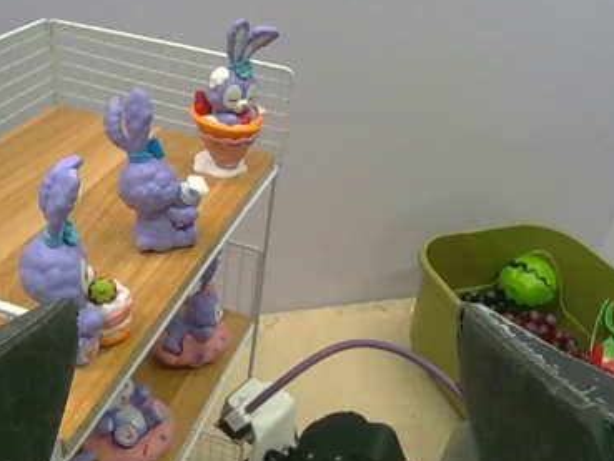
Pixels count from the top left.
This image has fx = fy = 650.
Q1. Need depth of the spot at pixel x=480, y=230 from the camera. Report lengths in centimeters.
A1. about 94.4 centimeters

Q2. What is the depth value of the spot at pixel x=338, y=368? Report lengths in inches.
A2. about 35.5 inches

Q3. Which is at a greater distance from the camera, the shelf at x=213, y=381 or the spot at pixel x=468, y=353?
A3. the shelf at x=213, y=381

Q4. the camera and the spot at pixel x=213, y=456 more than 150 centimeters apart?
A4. no

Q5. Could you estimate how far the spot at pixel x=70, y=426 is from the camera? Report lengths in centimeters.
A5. about 24.6 centimeters

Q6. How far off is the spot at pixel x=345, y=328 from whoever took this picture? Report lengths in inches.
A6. about 38.3 inches

